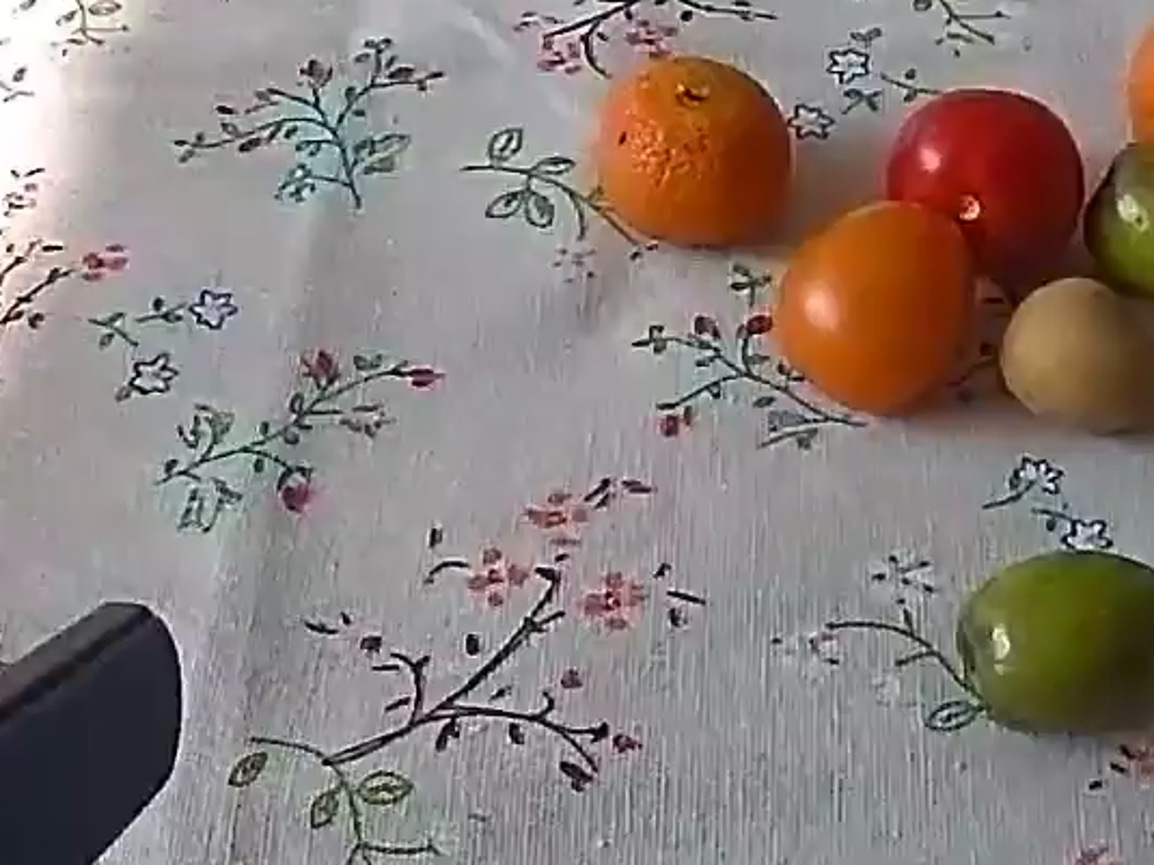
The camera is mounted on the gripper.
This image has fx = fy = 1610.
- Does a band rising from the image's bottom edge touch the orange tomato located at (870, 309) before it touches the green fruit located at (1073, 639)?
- No.
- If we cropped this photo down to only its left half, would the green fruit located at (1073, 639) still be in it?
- No.
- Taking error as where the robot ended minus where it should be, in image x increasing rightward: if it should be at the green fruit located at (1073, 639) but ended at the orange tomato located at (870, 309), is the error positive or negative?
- Negative.
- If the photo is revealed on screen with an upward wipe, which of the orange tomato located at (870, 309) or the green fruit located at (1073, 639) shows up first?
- The green fruit.
